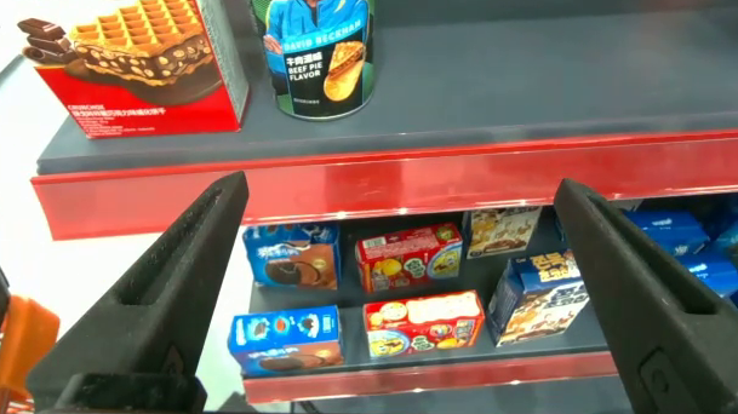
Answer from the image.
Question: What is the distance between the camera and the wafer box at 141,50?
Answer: Somewhere near 20.4 centimeters.

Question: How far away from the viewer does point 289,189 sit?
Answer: Depth: 23.8 centimeters.

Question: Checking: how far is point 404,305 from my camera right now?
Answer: Somewhere near 50.6 centimeters.

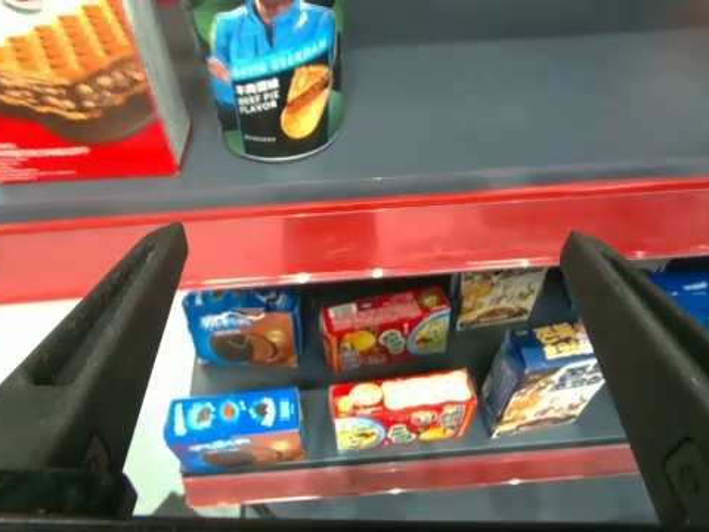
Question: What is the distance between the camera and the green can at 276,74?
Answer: Somewhere near 21.6 centimeters.

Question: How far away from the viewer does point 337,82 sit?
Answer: Depth: 23.7 centimeters.

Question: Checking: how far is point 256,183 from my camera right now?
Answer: Somewhere near 23.5 centimeters.

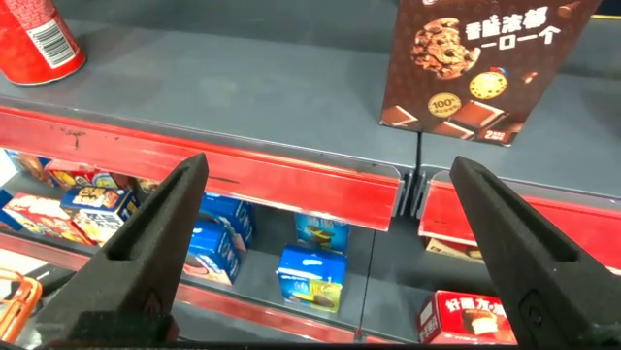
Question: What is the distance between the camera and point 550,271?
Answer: Somewhere near 7.3 centimeters.

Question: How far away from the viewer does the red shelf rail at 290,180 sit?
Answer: Depth: 23.1 centimeters.

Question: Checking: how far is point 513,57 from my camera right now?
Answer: Somewhere near 17.0 centimeters.

